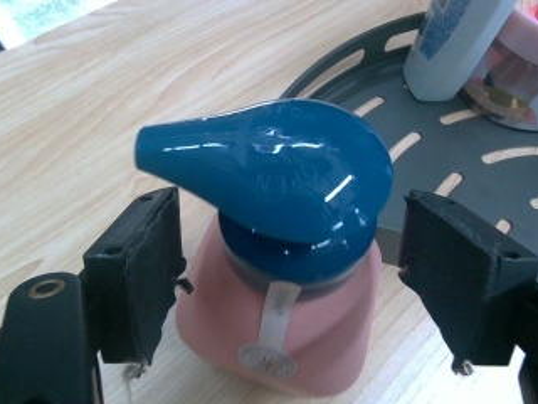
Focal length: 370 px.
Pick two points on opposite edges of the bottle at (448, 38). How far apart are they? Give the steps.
Actual span ≈ 4.4 cm
Edges: (424, 22), (479, 58)
Apparent span = sqrt((479 - 424)^2 + (58 - 22)^2) = 66 px
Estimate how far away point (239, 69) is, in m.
0.29
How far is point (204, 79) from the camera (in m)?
0.29
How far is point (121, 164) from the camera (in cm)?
24.6
